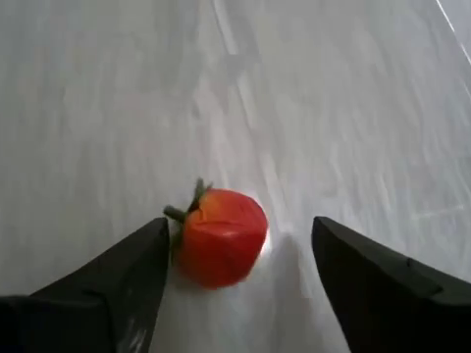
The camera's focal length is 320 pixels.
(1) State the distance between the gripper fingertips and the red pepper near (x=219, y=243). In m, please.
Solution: Something like 0.013m.
